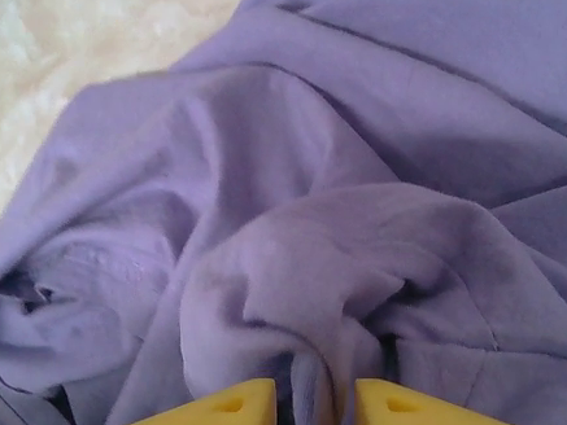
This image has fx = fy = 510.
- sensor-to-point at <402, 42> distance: 19.1 cm
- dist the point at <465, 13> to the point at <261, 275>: 13.1 cm
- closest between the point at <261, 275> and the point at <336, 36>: the point at <261, 275>
